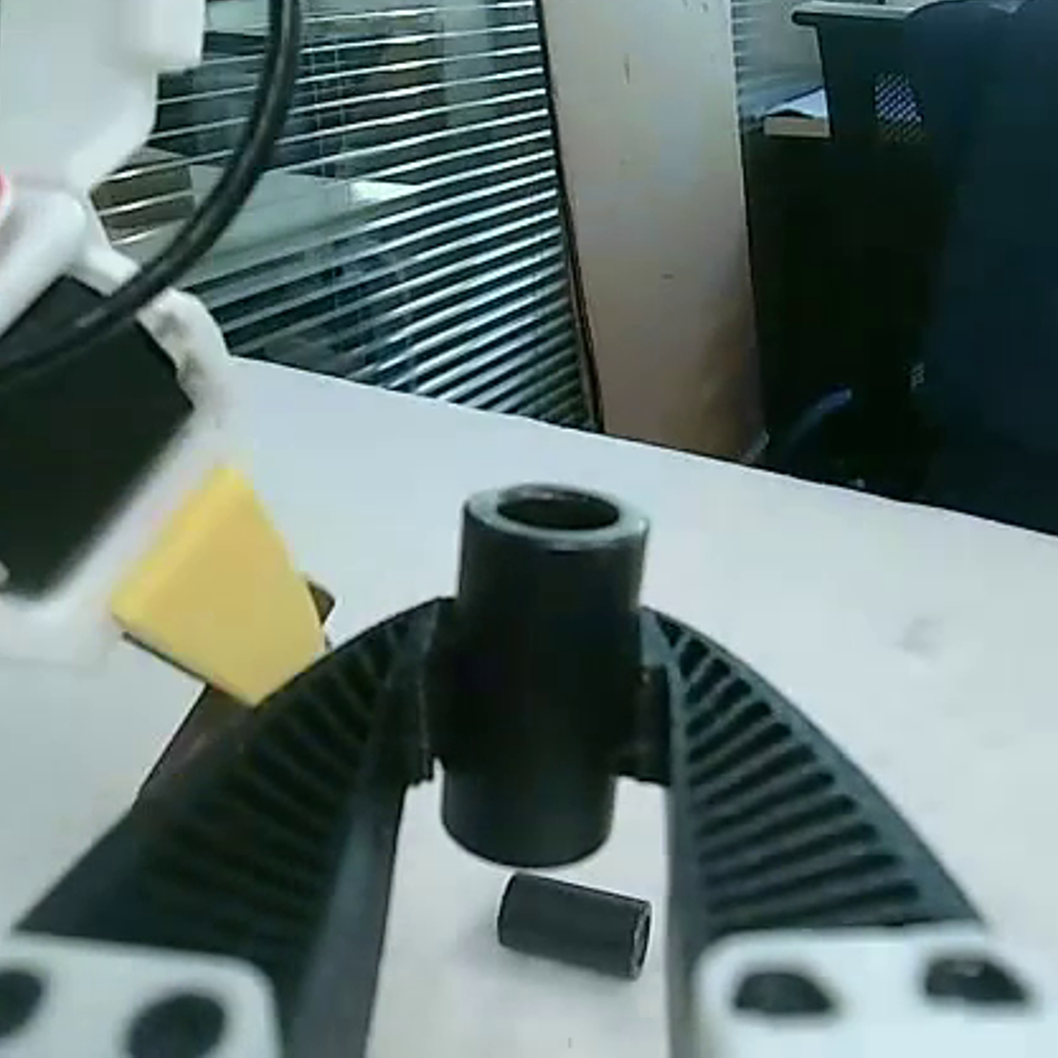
Can you estimate how long the loose sleeve is?
(A) 0.194 m
(B) 0.110 m
(C) 0.035 m
(D) 0.062 m
=> C
